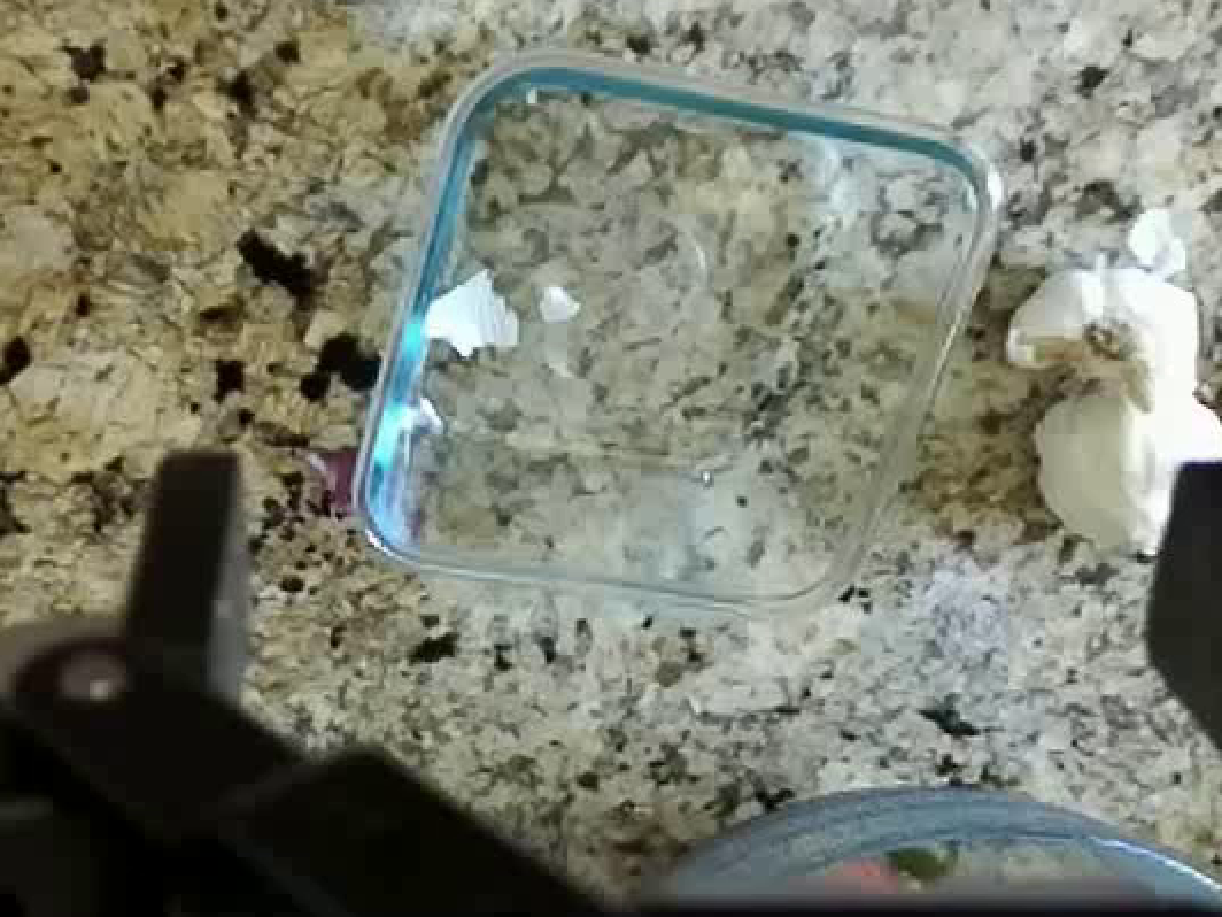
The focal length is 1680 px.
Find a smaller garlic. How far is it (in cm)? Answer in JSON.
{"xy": [1112, 451], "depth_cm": 56.2}
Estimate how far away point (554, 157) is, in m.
0.524
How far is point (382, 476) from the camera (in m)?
0.563
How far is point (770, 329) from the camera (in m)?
0.558
